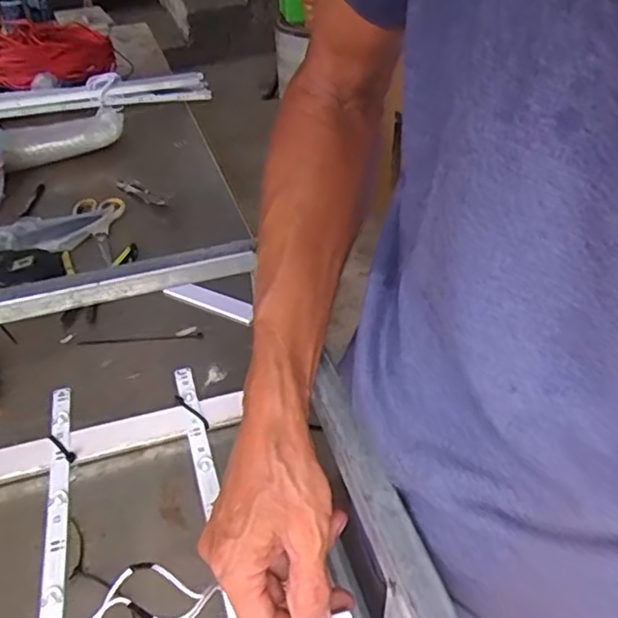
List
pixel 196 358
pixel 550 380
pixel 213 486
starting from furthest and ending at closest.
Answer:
pixel 196 358
pixel 213 486
pixel 550 380

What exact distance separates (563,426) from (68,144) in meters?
0.994

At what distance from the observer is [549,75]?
0.652 feet

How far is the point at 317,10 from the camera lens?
1.226 ft

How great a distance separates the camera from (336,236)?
1.355 ft

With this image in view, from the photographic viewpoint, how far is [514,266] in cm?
24.1

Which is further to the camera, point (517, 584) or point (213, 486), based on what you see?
point (213, 486)

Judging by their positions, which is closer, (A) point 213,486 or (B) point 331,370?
(B) point 331,370

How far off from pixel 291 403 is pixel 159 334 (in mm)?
414

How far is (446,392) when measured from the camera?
0.307 metres

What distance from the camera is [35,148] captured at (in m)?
1.017

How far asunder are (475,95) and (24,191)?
3.071ft

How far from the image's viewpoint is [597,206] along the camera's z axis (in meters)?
0.211

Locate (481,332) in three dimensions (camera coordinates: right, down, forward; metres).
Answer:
(0.072, 0.010, 0.261)

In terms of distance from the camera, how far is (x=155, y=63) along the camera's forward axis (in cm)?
140.3

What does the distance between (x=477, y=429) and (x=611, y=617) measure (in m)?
0.094

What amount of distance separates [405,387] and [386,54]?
212mm

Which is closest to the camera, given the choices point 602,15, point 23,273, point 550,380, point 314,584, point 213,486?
point 602,15

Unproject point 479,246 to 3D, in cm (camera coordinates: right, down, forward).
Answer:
(6.7, -2.5, 24.2)

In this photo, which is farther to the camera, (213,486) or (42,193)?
(42,193)

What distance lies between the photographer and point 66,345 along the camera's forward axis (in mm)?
717

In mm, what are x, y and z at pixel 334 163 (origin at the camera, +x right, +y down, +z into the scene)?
(17, -99, 418)
